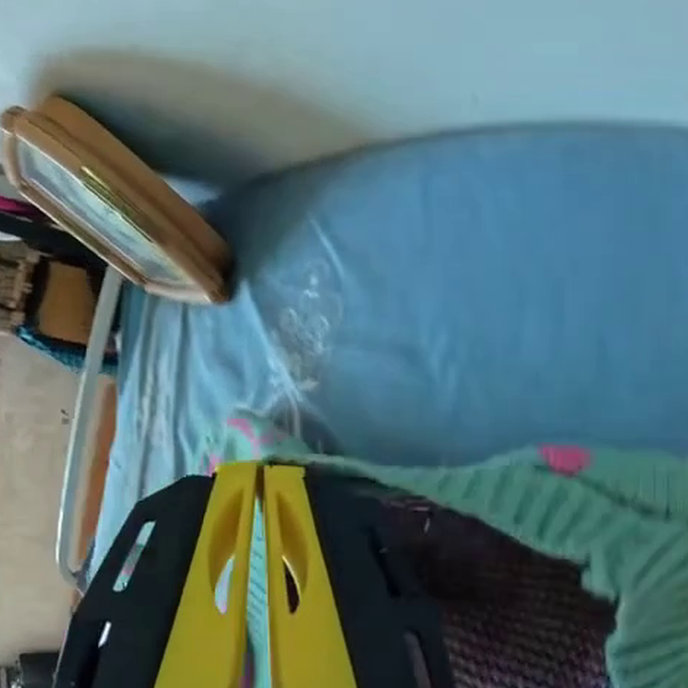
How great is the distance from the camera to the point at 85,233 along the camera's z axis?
79.4 cm

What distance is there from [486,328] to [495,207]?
104mm

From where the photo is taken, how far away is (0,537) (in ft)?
8.15

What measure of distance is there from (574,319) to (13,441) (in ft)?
12.18

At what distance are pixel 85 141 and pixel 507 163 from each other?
48.7 cm

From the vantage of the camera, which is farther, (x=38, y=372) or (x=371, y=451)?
(x=38, y=372)

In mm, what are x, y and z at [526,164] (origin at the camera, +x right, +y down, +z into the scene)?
(149, -151, 320)

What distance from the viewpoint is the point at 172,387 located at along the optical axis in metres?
0.72

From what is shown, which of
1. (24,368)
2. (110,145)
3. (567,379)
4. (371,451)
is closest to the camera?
(567,379)

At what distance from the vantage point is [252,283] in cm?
58.2

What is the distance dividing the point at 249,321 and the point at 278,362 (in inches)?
4.28

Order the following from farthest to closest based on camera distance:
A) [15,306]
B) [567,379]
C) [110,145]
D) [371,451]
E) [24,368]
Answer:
[24,368]
[15,306]
[110,145]
[371,451]
[567,379]

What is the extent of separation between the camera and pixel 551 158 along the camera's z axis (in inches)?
11.97

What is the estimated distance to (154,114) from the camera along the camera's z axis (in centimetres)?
50.9

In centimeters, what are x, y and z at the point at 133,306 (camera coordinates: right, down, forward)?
(-51.3, -11.8, 95.7)

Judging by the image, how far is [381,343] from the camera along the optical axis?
1.255 ft

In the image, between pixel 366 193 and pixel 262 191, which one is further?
pixel 262 191

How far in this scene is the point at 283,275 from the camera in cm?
53.0

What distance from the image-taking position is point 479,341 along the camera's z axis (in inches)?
12.20

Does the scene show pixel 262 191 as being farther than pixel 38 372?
No

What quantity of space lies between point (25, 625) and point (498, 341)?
479.1cm

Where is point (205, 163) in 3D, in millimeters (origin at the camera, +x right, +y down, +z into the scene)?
(-208, -308, 643)

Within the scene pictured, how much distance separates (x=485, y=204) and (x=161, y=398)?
657 millimetres
